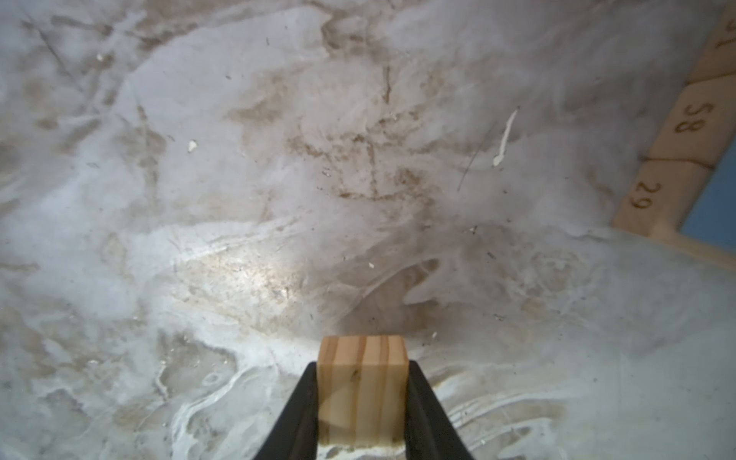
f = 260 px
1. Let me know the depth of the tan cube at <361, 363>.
0.085 meters
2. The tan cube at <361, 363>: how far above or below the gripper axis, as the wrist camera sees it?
0.012 meters up
